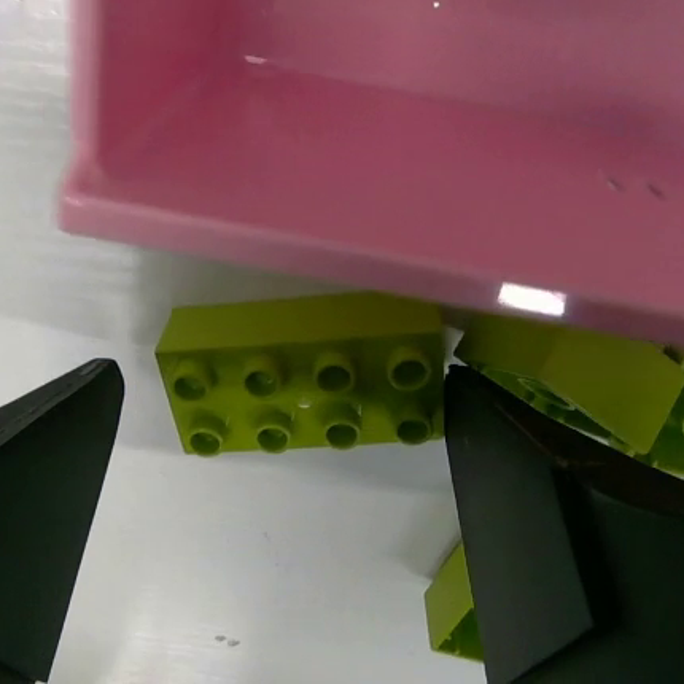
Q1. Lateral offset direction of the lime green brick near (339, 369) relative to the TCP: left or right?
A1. Right, as far as I can tell.

